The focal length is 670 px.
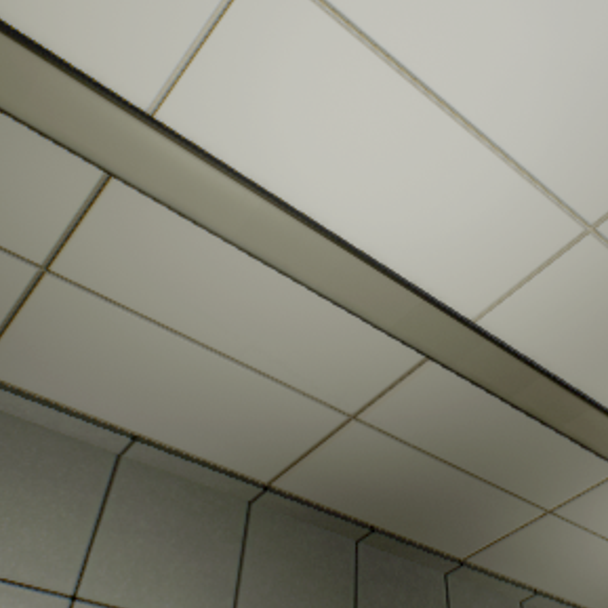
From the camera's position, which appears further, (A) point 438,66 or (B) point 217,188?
(B) point 217,188

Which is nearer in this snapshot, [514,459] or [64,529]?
[64,529]

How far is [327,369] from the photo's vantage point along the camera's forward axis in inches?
81.8

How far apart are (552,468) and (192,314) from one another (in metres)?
1.41

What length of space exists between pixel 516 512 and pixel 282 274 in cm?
152

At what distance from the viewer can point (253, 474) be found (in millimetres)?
2485

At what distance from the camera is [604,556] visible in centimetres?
281

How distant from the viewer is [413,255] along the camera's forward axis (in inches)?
69.0

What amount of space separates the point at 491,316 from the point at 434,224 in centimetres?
38

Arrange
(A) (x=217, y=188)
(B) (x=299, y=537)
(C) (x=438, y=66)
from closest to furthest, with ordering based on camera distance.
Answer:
(C) (x=438, y=66) < (A) (x=217, y=188) < (B) (x=299, y=537)

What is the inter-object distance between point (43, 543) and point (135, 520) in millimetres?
281

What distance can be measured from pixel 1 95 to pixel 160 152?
31cm

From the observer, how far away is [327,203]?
1.67m

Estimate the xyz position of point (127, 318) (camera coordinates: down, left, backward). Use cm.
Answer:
(4, 47, -199)

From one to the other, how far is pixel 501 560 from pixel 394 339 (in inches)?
58.8

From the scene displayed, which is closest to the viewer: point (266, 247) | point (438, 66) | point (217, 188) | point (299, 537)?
point (438, 66)

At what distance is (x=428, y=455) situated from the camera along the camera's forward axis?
236 centimetres

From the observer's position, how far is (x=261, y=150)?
1585 millimetres

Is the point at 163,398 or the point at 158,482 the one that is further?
the point at 158,482

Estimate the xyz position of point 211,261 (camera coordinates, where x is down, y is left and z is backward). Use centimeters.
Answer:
(-11, 22, -182)

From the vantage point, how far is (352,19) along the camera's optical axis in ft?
4.47

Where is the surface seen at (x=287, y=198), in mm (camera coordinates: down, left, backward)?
(-255, 27, -1669)

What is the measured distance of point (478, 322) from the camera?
1.90 m
